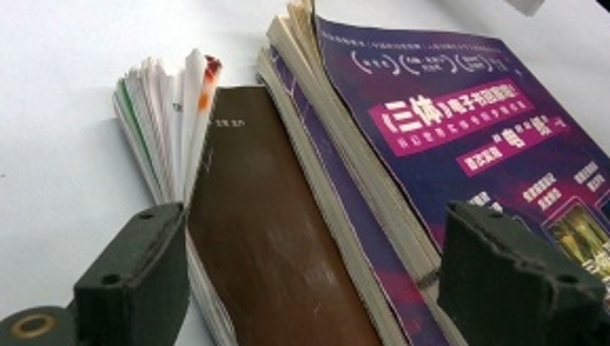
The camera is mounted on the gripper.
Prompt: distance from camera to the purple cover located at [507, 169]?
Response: In camera coordinates, the purple cover located at [507, 169] has a depth of 8.4 inches.

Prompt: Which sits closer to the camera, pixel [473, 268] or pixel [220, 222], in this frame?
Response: Of pixel [473, 268] and pixel [220, 222], the shallower in depth is pixel [473, 268].

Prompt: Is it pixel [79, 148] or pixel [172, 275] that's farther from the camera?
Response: When pixel [79, 148] and pixel [172, 275] are compared by camera distance, the farther is pixel [79, 148].

